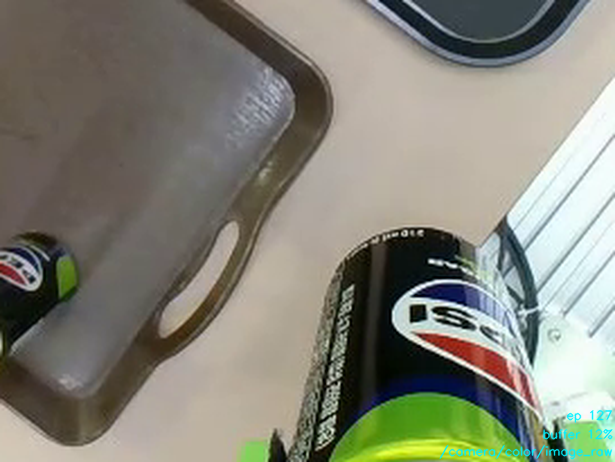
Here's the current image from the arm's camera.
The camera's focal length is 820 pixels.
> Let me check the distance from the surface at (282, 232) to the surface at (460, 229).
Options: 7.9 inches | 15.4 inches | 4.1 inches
4.1 inches
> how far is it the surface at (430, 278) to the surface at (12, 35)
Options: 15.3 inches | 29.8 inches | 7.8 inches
15.3 inches
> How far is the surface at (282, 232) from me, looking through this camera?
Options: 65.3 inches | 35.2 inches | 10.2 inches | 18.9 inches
18.9 inches
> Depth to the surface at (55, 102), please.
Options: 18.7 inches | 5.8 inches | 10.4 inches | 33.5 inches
18.7 inches
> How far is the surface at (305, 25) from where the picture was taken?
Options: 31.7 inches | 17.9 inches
17.9 inches
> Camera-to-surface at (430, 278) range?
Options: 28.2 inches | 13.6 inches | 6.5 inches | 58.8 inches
6.5 inches
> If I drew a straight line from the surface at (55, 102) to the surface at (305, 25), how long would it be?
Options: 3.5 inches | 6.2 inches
6.2 inches
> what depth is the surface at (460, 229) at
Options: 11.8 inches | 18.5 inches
18.5 inches
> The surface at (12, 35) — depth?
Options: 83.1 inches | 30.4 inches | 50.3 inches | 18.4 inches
18.4 inches
